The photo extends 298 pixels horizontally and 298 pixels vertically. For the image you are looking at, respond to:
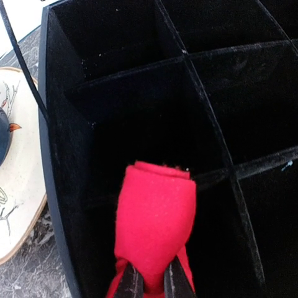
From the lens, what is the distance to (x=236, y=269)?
0.349 ft

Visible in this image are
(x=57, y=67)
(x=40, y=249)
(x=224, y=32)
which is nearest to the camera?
(x=57, y=67)

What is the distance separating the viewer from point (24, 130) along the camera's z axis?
0.567ft

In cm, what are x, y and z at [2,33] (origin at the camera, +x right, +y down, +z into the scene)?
(-20.5, -16.1, 21.9)

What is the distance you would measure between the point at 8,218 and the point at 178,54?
0.189m

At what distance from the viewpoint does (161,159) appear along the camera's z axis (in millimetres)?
162

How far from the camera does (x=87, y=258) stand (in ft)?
0.302

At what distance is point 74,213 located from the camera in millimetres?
97

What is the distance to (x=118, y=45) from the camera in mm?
184

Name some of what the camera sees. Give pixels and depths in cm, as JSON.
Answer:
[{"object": "red sock", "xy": [155, 220], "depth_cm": 7.4}, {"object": "black divided box", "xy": [216, 130], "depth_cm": 10.9}, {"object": "patterned plate", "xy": [8, 205], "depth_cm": 15.7}]

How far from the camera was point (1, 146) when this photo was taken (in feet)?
0.518

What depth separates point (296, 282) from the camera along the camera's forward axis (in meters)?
0.124

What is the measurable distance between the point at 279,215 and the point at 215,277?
0.069m

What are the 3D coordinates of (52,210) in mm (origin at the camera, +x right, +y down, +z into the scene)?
(-44, 28, 87)

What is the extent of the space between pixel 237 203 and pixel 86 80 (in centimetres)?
16.4

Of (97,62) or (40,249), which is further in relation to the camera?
(97,62)

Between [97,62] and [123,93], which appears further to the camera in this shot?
[97,62]

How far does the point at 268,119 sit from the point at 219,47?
3.19 inches
